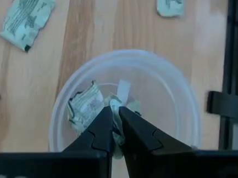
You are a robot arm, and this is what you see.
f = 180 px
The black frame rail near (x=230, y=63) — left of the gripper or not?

No

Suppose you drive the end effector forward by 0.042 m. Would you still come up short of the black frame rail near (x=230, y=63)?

Yes

